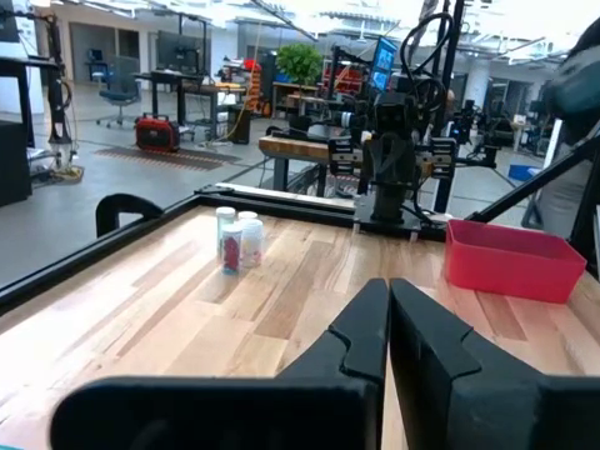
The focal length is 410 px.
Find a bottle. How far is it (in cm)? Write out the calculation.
Pixel: (251, 225)
Opposite edges: (252, 219), (253, 266)
Span in pixels = √((253 - 252)² + (266 - 219)²) = 47 px
Physical span ≈ 7.0 cm
Distance from the camera = focal length · physical span / span in pixels = 410 · 7.0 / 47 = 61.1 cm
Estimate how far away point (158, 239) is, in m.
0.621
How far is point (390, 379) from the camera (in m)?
0.382
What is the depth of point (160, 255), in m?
0.570
